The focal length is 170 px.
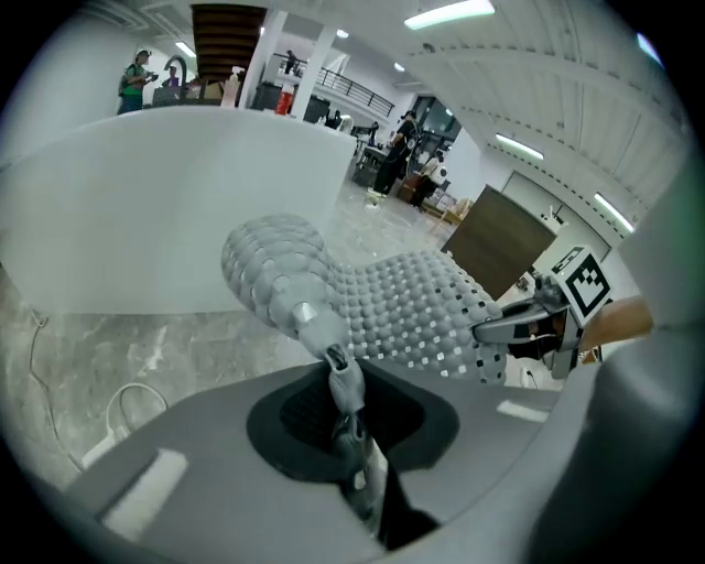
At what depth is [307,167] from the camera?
1.008ft

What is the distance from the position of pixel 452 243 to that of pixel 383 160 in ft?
8.281

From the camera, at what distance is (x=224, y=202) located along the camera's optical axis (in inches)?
11.08

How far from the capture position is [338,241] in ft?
3.721

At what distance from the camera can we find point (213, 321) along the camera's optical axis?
467 mm

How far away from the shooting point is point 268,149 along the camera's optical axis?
24.9 centimetres

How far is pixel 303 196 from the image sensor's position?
352 millimetres

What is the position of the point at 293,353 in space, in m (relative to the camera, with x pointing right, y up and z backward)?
(-0.180, -0.246, -0.508)

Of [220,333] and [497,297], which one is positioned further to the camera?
[497,297]

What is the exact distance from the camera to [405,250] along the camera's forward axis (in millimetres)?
1471

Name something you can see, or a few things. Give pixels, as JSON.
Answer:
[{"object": "mat", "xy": [365, 297]}]

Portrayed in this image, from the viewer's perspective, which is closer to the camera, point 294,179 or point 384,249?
point 294,179

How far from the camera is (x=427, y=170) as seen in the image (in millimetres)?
3146

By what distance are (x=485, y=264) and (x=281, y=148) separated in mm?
1056

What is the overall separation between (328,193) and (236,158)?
0.706 feet

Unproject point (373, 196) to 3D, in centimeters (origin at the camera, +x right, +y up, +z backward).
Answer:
(46.7, 147.8, -279.0)

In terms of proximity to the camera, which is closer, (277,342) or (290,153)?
(290,153)

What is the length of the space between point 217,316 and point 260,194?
17.58 inches
